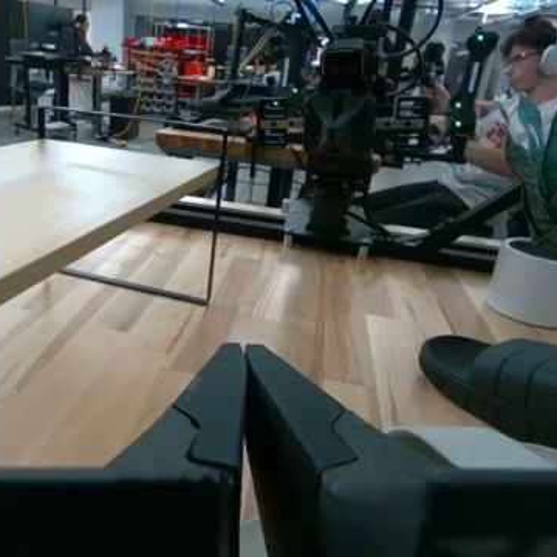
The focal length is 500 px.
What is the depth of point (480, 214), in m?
0.674
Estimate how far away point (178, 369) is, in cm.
42.2
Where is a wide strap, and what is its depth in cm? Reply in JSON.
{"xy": [534, 373], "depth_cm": 36.3}
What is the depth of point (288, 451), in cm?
7.2
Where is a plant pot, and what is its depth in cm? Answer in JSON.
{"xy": [540, 287], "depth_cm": 53.8}
